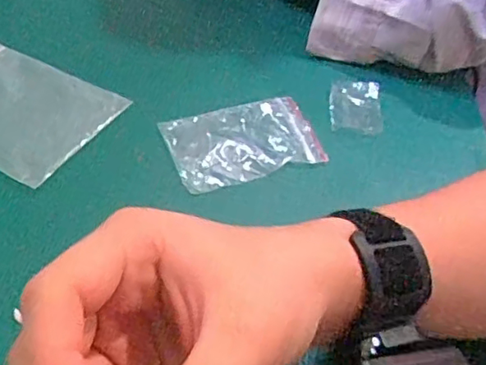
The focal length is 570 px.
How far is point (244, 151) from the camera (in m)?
0.445
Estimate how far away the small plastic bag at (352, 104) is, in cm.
48.2
